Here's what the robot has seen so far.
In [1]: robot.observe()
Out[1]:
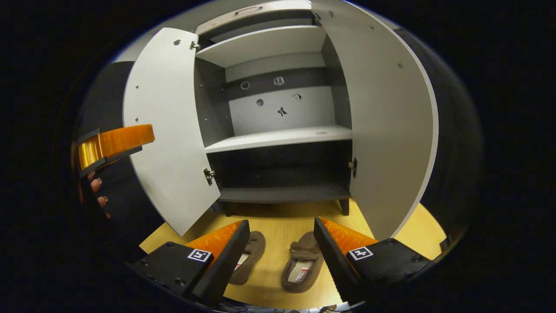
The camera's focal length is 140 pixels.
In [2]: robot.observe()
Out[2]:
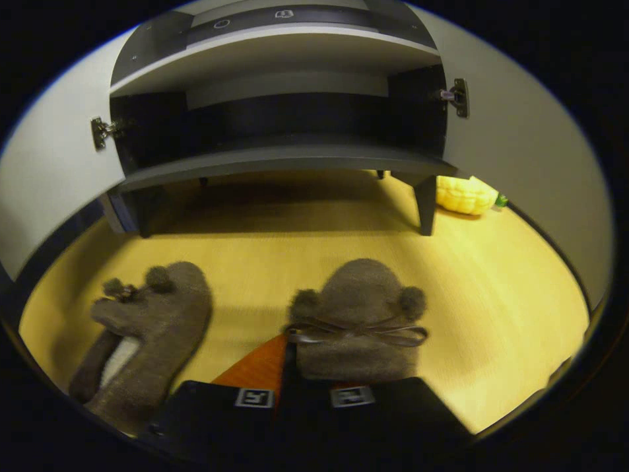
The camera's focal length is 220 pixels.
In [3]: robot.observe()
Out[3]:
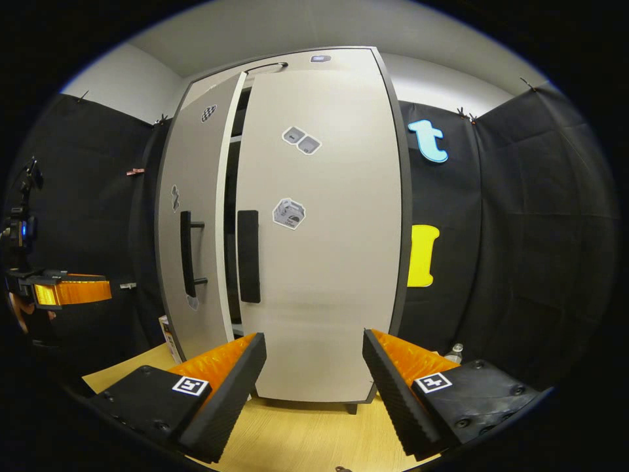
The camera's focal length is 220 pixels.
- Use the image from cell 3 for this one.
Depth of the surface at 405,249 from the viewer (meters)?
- Approximately 0.325 m.
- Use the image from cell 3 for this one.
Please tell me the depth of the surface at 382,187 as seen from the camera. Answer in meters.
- Approximately 0.320 m.
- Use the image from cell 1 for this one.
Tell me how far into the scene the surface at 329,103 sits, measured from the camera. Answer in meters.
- Approximately 0.554 m.
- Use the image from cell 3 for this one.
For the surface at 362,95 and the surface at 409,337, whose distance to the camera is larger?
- The surface at 409,337.
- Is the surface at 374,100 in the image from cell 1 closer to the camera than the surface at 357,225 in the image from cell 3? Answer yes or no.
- Yes.
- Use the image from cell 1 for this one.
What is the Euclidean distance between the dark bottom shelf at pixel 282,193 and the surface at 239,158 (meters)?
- Approximately 0.351 m.
